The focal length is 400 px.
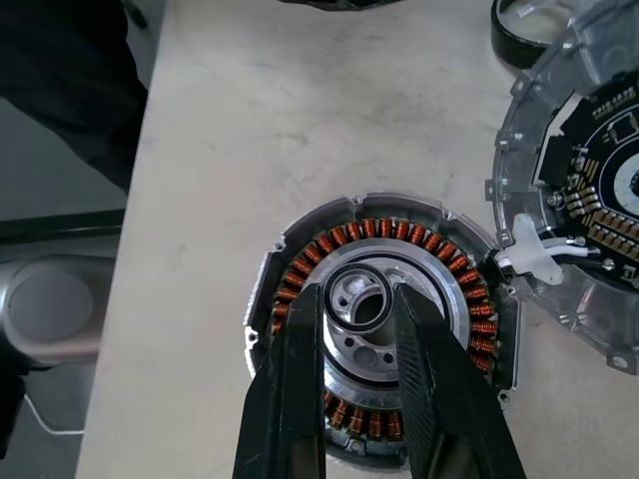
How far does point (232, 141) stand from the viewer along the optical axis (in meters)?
0.204

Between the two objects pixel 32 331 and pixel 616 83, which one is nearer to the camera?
pixel 616 83

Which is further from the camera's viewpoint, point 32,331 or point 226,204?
point 32,331

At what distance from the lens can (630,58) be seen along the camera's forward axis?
0.089m

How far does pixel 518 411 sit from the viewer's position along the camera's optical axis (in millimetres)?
133

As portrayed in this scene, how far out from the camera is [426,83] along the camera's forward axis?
20.6 cm

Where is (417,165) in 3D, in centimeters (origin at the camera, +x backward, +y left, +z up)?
(-18.5, -4.9, 3.5)

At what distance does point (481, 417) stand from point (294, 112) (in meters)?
0.178

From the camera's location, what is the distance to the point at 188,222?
18.6 cm

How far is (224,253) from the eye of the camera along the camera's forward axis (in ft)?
0.578

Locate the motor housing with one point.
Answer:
[384, 330]

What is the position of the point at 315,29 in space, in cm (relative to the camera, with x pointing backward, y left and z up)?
(-23.3, 0.0, 12.6)

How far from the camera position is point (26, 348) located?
0.287 m

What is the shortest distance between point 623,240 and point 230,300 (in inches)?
5.29

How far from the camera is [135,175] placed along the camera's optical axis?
0.203m

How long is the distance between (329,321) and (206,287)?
77 millimetres

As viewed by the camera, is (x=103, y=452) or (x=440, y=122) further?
(x=440, y=122)

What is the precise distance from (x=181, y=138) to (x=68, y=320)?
7.46 inches

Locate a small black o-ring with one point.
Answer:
(359,295)
